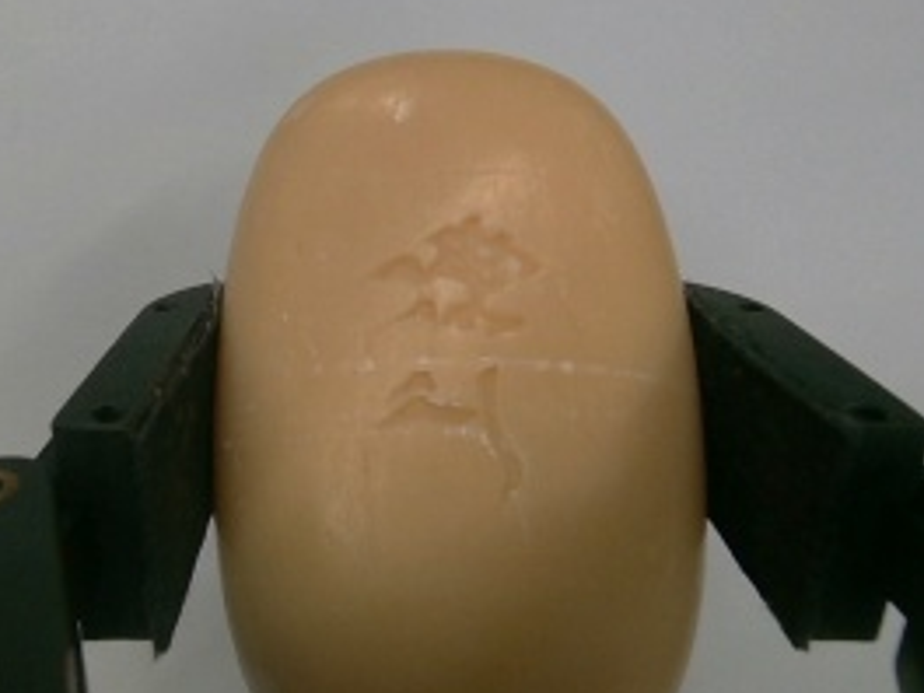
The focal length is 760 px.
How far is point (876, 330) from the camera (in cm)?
17.7
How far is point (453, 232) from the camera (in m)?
0.080
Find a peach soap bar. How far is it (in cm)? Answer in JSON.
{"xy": [456, 428], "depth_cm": 7.4}
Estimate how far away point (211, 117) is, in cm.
20.5
